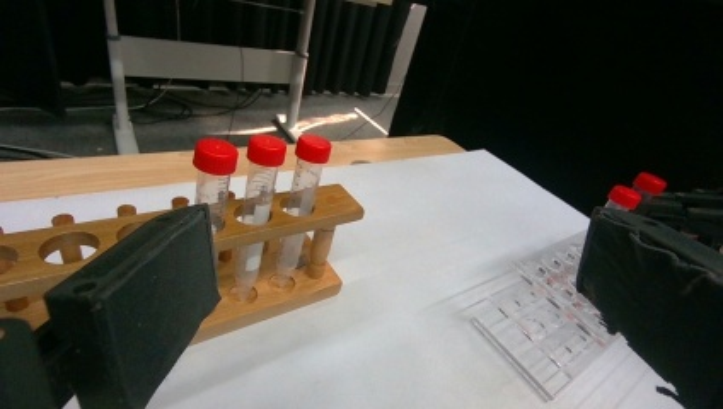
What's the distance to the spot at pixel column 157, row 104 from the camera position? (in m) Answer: approximately 1.76 metres
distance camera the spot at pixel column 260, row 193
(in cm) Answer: approximately 21 centimetres
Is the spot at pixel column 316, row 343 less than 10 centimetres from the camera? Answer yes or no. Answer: no
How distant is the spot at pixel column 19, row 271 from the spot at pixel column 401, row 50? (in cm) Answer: approximately 274 centimetres
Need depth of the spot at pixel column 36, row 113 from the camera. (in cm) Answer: approximately 147 centimetres
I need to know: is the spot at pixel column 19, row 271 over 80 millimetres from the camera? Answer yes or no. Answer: yes
